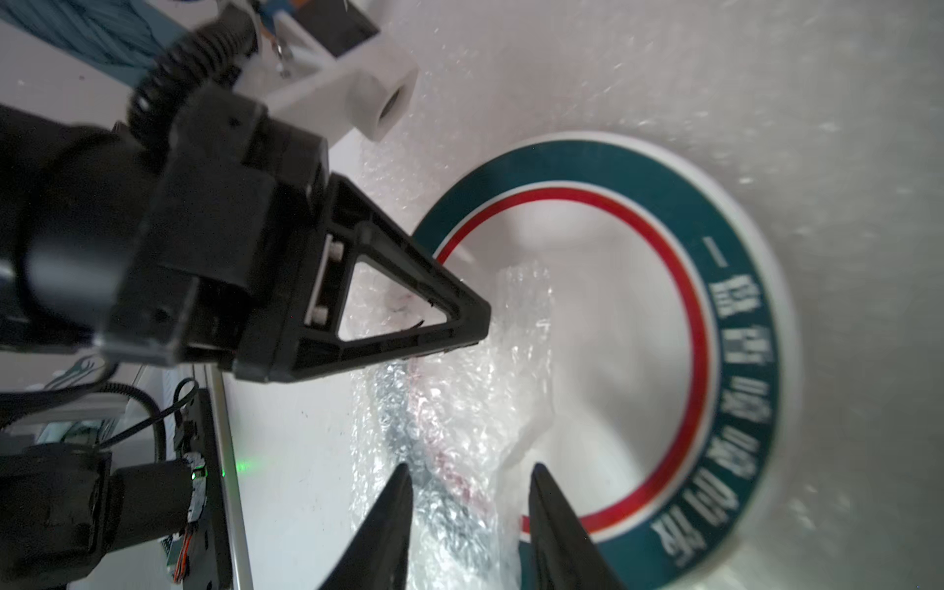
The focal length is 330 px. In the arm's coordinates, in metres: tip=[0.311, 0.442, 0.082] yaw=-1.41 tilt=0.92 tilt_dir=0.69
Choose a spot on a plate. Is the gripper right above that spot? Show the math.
Plate: at (663, 447)
Where the gripper would land: (548, 453)
Gap right in the picture ≈ 0.045 m
Gap up in the picture ≈ 0.006 m
Picture right, in the arm's axes = (cos(yaw), sin(yaw)) = (cos(-1.41), sin(-1.41)) = (0.160, -0.987)
Picture up, in the arm's axes = (-sin(yaw), cos(yaw)) = (0.987, 0.160)
Move = gap right × picture right + gap up × picture up = 0.045 × (0.160, -0.987) + 0.006 × (0.987, 0.160) = (0.013, -0.043) m
Target = tip + move = (0.311, 0.442) + (0.013, -0.043) = (0.324, 0.399) m
Distance to move = √(0.013² + (-0.043)²) = 0.045 m
Lined up (within 0.02 m)? 0.045 ≥ 0.02, so no
